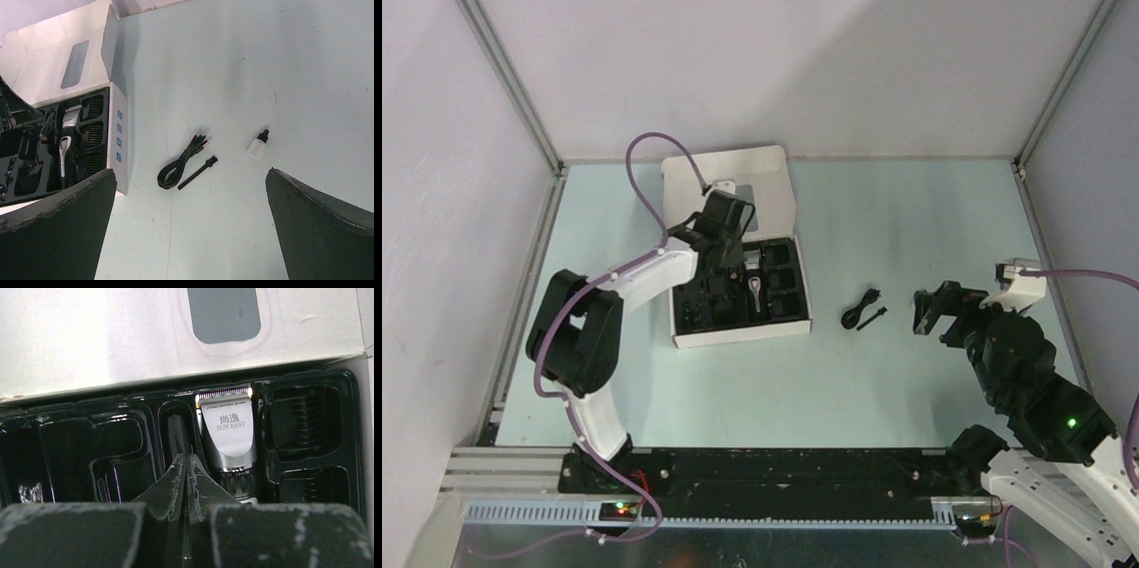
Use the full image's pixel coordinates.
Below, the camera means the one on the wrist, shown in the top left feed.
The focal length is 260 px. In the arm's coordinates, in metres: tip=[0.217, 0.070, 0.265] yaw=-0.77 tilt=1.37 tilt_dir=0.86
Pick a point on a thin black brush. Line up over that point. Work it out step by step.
Thin black brush: at (197, 173)
Going straight down, the gripper lands at: (243, 236)
Error right in the picture ≈ -0.065 m
Error up in the picture ≈ 0.101 m
Picture right, in the arm's axes = (cos(yaw), sin(yaw)) = (cos(-0.77), sin(-0.77)) = (0.718, -0.696)
Picture up, in the arm's axes = (-sin(yaw), cos(yaw)) = (0.696, 0.718)
Move = error right × picture right + error up × picture up = -0.065 × (0.718, -0.696) + 0.101 × (0.696, 0.718) = (0.024, 0.118) m
Goal = tip + move = (0.217, 0.070) + (0.024, 0.118) = (0.241, 0.188) m
Distance to move = √(0.024² + 0.118²) = 0.120 m
Already lined up (within 0.02 m)? 0.120 ≥ 0.02, so no
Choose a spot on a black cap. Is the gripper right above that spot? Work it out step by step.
Black cap: at (262, 137)
Going straight down, the gripper lands at: (243, 236)
Error right in the picture ≈ 0.045 m
Error up in the picture ≈ 0.145 m
Picture right, in the arm's axes = (cos(yaw), sin(yaw)) = (cos(-0.77), sin(-0.77)) = (0.718, -0.696)
Picture up, in the arm's axes = (-sin(yaw), cos(yaw)) = (0.696, 0.718)
Move = error right × picture right + error up × picture up = 0.045 × (0.718, -0.696) + 0.145 × (0.696, 0.718) = (0.133, 0.073) m
Goal = tip + move = (0.217, 0.070) + (0.133, 0.073) = (0.350, 0.143) m
Distance to move = √(0.133² + 0.073²) = 0.152 m
Lined up (within 0.02 m)? 0.152 ≥ 0.02, so no
